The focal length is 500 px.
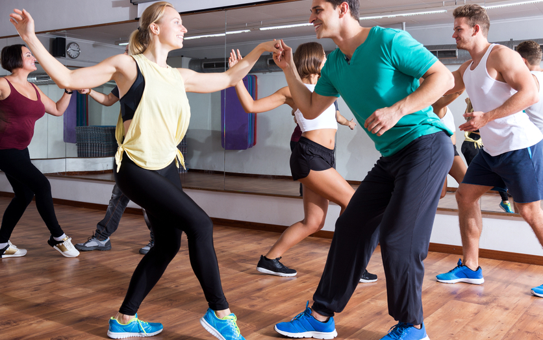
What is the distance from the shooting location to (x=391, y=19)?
167 inches

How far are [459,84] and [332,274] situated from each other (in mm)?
1558

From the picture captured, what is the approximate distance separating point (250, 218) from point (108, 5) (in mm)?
3094

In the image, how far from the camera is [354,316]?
8.27ft

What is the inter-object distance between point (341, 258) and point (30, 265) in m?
2.38

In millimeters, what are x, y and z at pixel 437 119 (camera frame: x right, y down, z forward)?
(666, -202, 2010)

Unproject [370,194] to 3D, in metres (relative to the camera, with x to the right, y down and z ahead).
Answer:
(0.42, 0.10, 2.10)

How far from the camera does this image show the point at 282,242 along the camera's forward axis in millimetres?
3254

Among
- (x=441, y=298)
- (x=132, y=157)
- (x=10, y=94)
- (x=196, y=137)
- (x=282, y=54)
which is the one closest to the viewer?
(x=132, y=157)

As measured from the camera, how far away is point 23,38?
1.73 m

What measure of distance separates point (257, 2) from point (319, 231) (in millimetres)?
2269

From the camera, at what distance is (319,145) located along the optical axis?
2.95m

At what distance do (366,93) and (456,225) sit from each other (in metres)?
2.44

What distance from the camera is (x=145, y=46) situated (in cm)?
210

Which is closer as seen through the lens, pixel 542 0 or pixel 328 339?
pixel 328 339

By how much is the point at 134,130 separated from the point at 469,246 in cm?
229

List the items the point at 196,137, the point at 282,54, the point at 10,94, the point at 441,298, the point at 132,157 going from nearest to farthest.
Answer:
the point at 132,157
the point at 282,54
the point at 441,298
the point at 10,94
the point at 196,137

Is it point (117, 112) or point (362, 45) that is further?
point (117, 112)

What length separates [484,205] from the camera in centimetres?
385

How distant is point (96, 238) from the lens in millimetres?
3910

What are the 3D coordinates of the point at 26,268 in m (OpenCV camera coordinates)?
(-1.66, 0.67, 3.31)

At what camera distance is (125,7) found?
5.72m
